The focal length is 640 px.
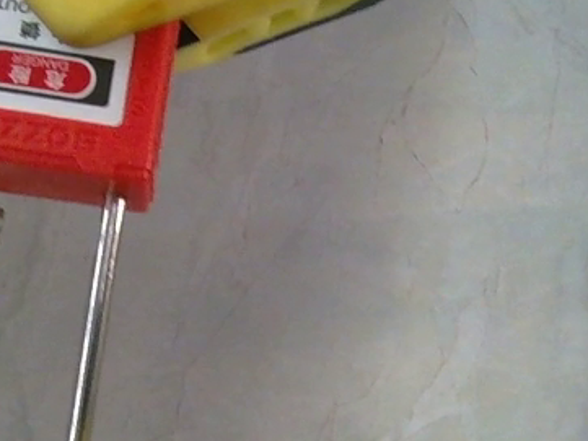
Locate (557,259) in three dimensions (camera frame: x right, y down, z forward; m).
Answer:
(0.151, 0.023, 0.372)

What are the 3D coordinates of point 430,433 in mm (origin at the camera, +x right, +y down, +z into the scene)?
(69, 108, 320)

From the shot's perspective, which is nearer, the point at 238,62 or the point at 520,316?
the point at 520,316

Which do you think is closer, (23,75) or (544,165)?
(23,75)

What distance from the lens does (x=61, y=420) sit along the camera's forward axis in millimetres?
339

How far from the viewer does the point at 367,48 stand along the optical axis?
49.0cm

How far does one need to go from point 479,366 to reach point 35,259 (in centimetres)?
27.8

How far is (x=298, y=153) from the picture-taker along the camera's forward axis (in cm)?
43.6

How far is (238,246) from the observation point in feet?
1.298

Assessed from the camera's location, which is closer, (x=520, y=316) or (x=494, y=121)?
(x=520, y=316)

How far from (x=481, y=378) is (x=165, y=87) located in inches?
11.01

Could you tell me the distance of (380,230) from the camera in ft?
1.292

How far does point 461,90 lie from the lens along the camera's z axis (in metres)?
0.455

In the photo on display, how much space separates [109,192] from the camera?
4.05 inches

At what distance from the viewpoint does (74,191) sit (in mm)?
104

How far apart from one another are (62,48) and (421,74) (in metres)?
0.399

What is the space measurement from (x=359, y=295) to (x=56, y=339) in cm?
18.0
